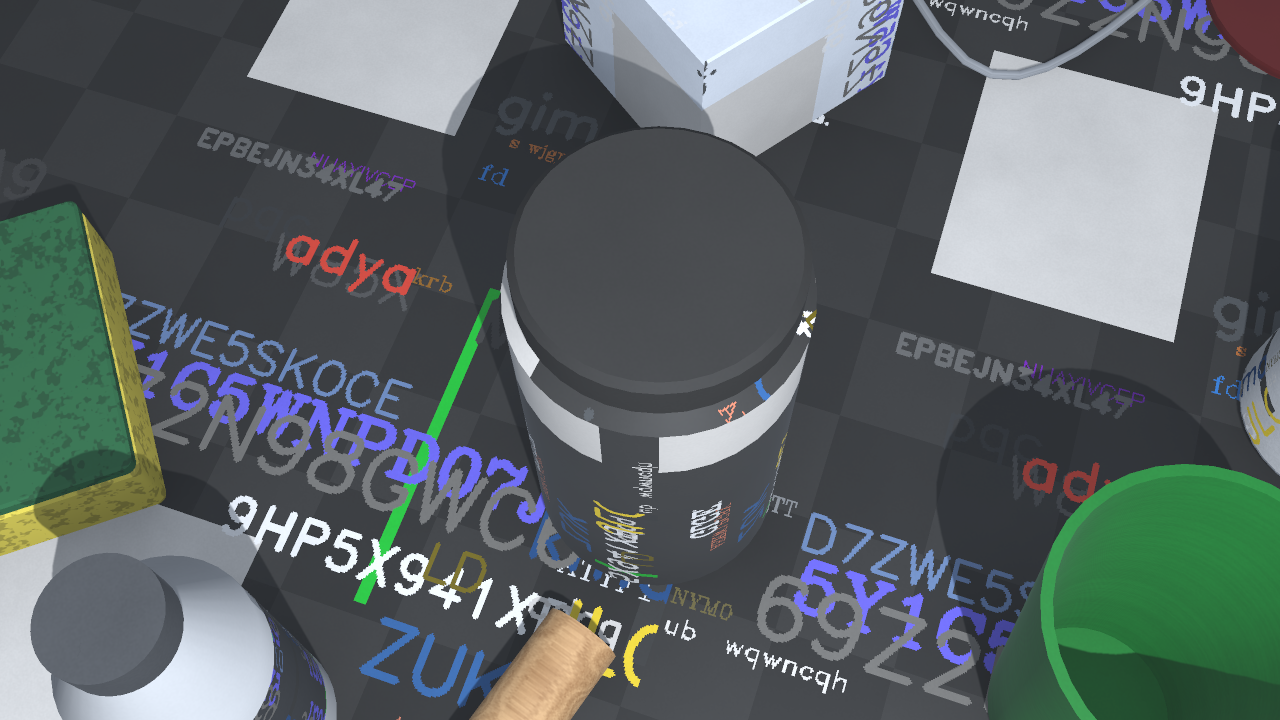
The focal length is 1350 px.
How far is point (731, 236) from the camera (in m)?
0.313
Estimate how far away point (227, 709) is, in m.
0.329
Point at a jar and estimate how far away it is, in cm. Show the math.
Pixel: (658, 345)
Endpoints: (502, 317), (797, 388)
Span in the image = sqrt((797 - 502)**2 + (388 - 317)**2) = 303 px
True span ~ 7.4 cm
Distance = focal length * true span / span in the image = 1350 * 7.4 / 303 = 33.0 cm
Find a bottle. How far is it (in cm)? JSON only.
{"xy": [170, 646], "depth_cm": 30.8}
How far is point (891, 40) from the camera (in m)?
0.498
